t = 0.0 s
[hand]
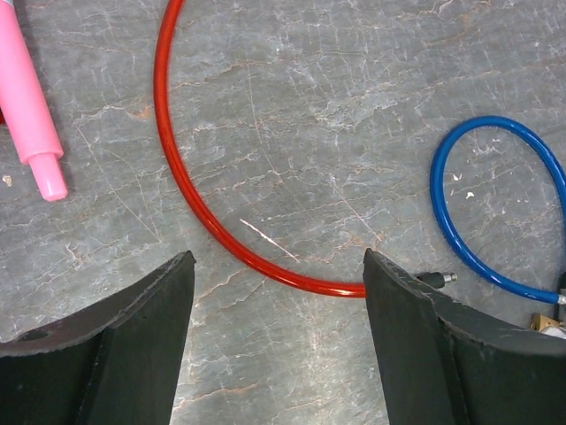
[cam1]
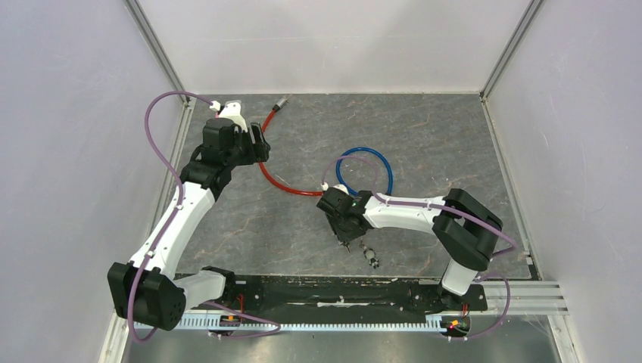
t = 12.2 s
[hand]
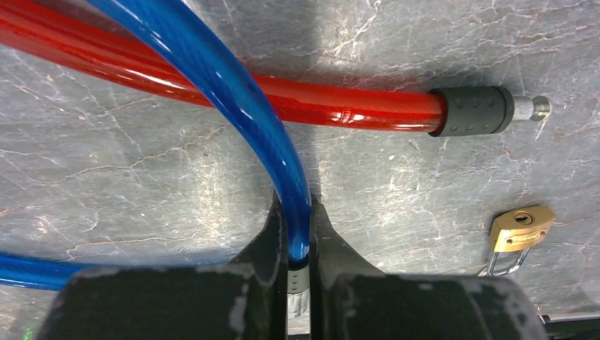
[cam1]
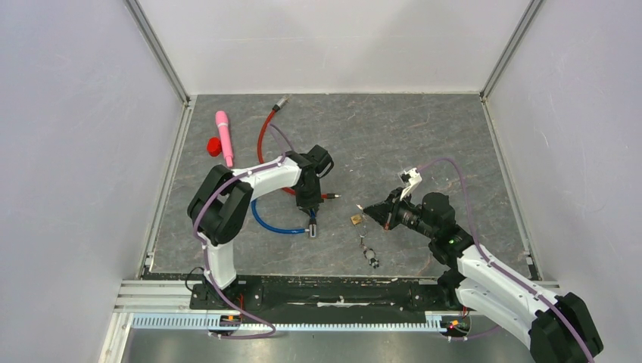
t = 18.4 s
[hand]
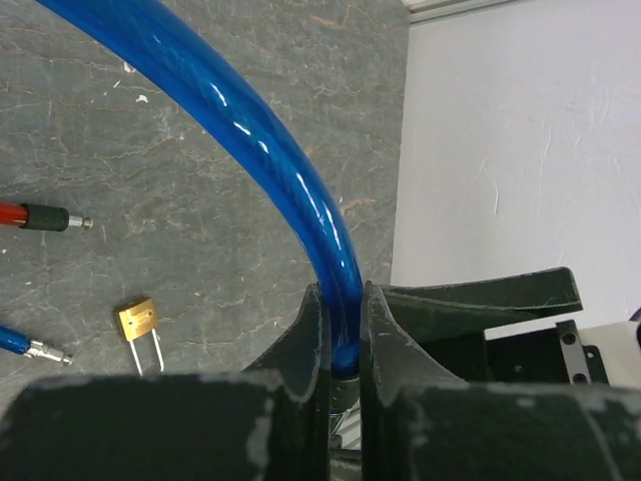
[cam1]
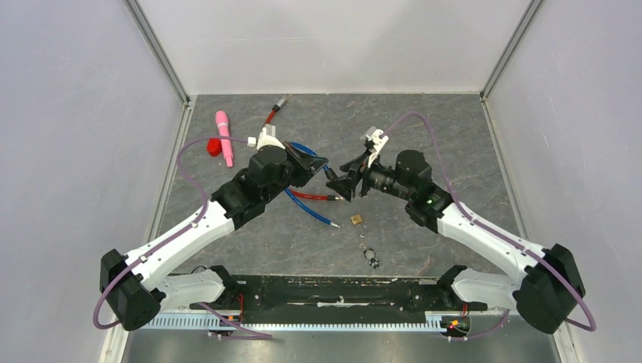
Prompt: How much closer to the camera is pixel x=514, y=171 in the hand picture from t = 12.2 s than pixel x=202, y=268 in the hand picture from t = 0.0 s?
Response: 197 mm

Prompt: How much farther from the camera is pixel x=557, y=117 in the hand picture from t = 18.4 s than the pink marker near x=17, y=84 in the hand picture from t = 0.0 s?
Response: 370 mm

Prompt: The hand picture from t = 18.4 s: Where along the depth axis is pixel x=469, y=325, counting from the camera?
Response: 206 mm

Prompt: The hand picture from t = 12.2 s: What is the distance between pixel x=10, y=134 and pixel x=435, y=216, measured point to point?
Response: 190 mm

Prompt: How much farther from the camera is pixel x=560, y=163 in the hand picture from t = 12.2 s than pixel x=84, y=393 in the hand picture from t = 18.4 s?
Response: 115 mm

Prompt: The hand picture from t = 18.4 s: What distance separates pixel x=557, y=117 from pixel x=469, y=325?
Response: 614 mm

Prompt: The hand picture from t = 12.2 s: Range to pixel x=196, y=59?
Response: 75 mm

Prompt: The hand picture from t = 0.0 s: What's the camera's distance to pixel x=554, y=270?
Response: 432 mm

